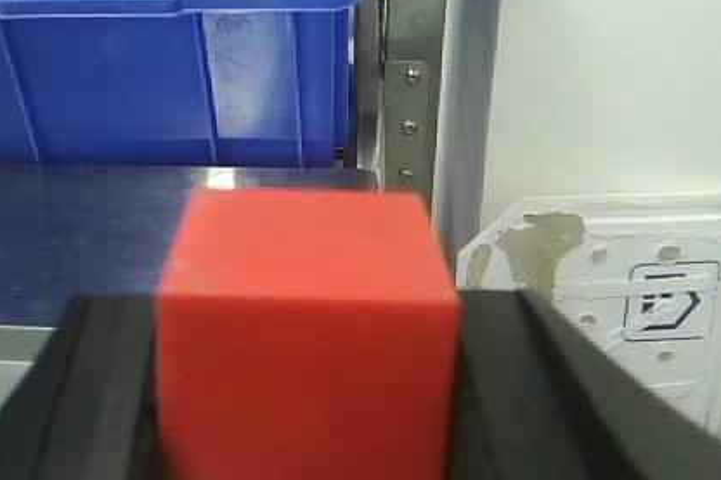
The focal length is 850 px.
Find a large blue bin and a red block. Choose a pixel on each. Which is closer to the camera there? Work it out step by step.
Large blue bin: at (203, 56), depth ≈ 57.6 cm
Red block: at (311, 307), depth ≈ 8.8 cm
Depths: 8.8 < 57.6
Closer: red block
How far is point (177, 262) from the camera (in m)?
0.092
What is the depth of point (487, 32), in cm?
78.5
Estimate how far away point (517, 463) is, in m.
0.097
